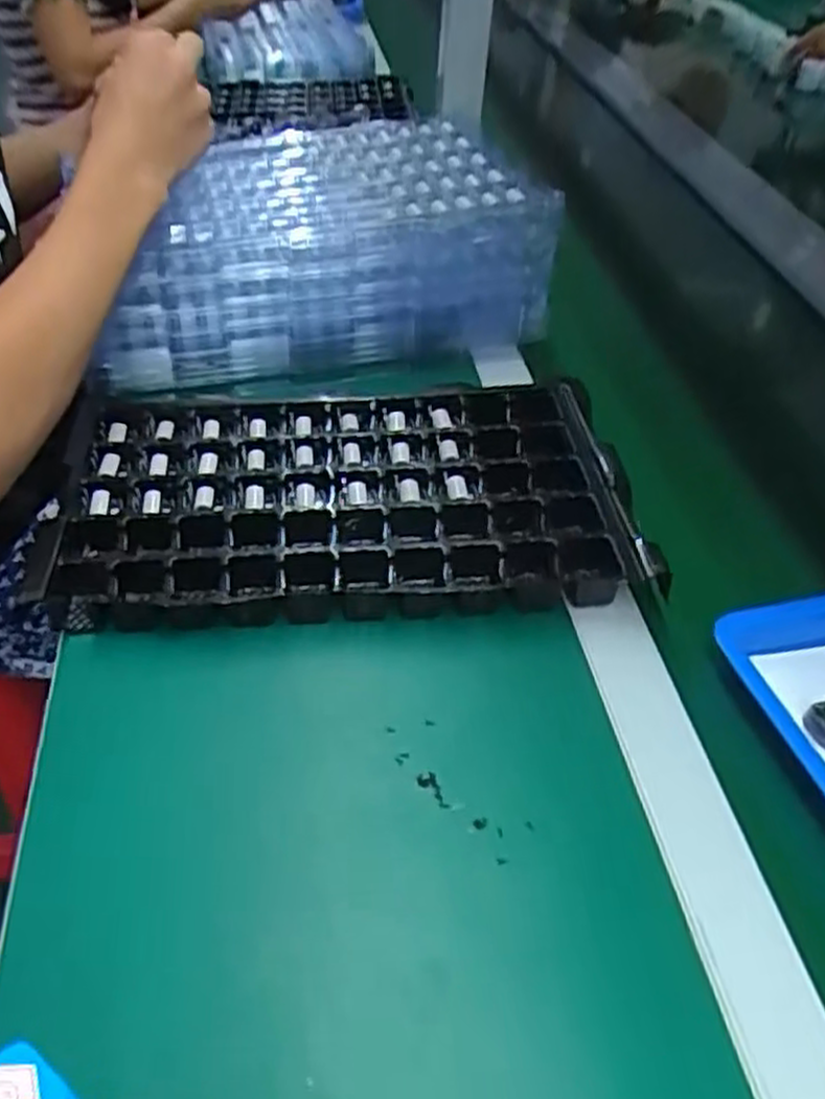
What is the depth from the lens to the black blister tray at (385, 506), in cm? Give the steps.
Edge pixels: (25, 591), (664, 558)
Physical size parallel to the image plane ~ 42.0 cm
Size in pixels = sqrt((664 - 25)**2 + (591 - 558)**2) = 640 px
Focal length ~ 840 px
Distance = focal length * physical size / size in pixels = 840 * 42.0 / 640 = 55.1 cm
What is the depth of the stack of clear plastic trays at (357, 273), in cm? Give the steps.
Edge pixels: (123, 282), (562, 220)
Physical size parallel to the image plane ~ 38.0 cm
Size in pixels = sqrt((562 - 123)**2 + (282 - 220)**2) = 443 px
Distance = focal length * physical size / size in pixels = 840 * 38.0 / 443 = 72.1 cm
